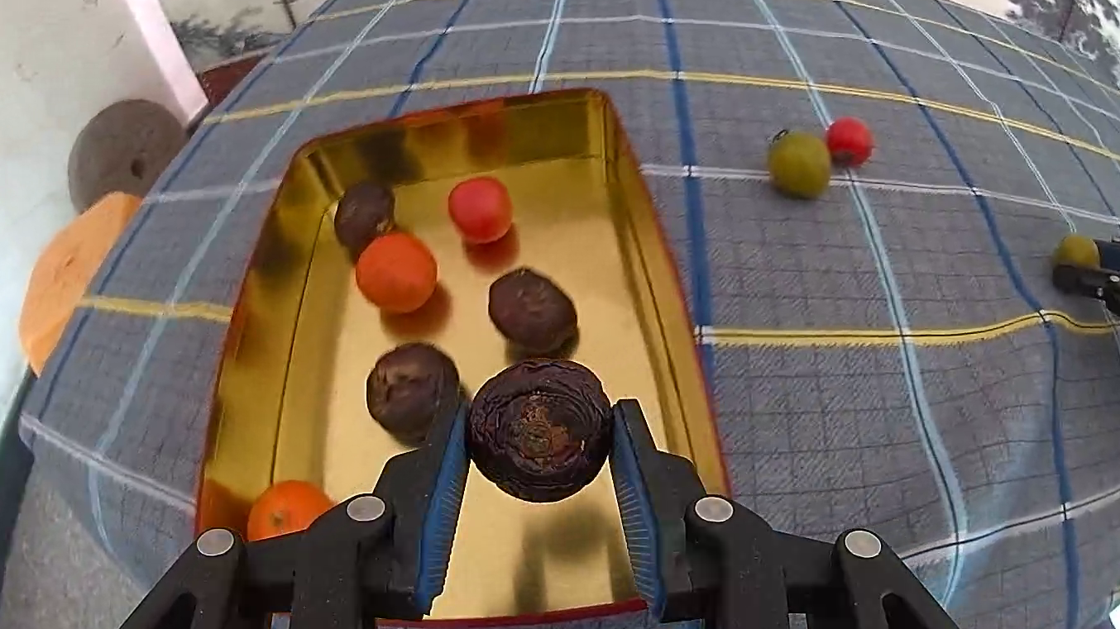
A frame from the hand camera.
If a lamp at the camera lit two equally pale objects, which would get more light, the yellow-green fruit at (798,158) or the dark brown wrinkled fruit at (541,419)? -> the dark brown wrinkled fruit
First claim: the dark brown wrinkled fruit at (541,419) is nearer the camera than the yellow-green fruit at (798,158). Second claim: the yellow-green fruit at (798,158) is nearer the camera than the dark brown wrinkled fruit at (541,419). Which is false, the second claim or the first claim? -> the second claim
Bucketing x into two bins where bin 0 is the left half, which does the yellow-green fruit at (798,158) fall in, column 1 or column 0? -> column 1
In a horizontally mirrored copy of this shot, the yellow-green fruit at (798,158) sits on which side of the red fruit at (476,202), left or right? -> left
